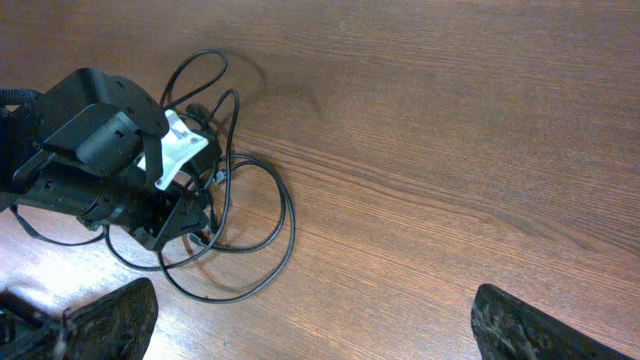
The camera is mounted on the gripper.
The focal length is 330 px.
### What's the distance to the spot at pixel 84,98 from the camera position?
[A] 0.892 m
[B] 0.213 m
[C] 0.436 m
B

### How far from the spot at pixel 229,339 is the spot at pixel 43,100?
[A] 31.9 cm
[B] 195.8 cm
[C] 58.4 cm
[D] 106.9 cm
A

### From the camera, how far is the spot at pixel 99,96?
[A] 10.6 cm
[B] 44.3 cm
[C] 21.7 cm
C

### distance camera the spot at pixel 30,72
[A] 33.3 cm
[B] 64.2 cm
B

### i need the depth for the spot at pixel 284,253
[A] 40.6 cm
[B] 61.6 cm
A

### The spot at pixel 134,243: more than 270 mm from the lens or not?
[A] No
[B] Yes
B

